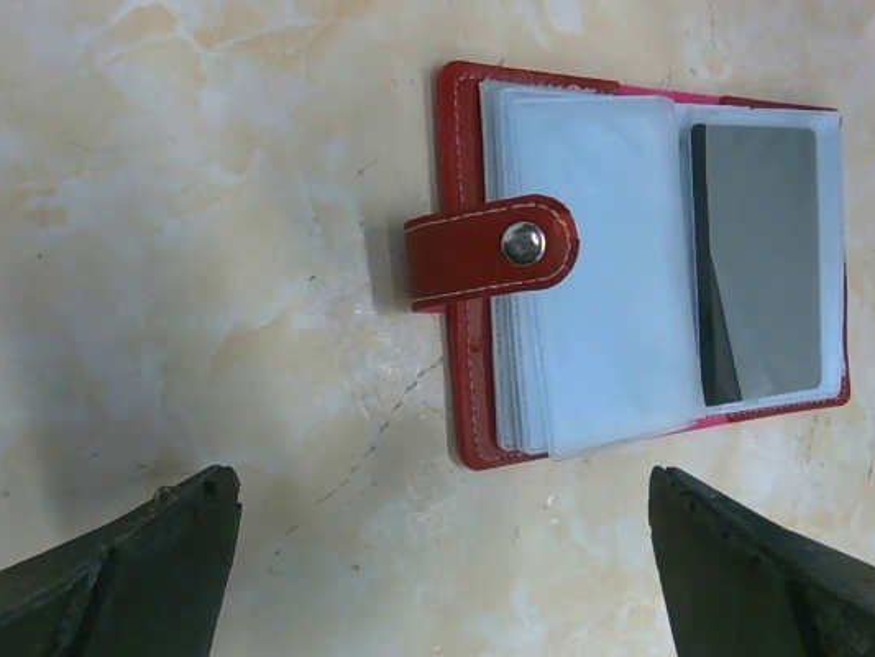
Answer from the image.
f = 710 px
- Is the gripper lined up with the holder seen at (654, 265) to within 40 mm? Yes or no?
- no
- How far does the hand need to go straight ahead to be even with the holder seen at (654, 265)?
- 3.2 in
